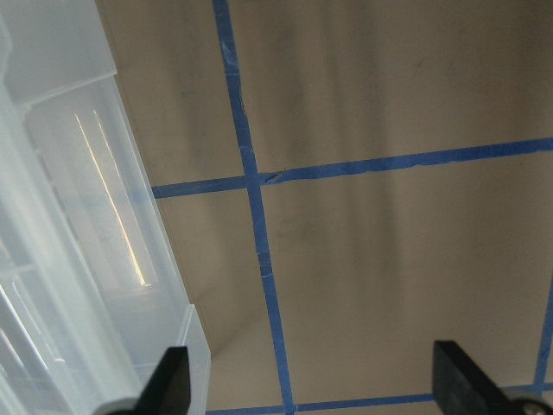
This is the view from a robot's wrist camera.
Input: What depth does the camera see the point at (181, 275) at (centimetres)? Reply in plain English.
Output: The depth of the point at (181, 275) is 33.4 centimetres.
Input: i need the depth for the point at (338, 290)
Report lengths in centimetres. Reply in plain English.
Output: The z-distance from the camera to the point at (338, 290) is 33.8 centimetres.
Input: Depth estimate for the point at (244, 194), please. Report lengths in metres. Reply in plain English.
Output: The point at (244, 194) is at a depth of 0.304 metres.
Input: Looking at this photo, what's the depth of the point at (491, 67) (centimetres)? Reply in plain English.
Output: The point at (491, 67) appears at a camera distance of 26.6 centimetres.
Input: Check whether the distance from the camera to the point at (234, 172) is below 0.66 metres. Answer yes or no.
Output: yes
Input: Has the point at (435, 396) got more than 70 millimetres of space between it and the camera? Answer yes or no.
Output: yes
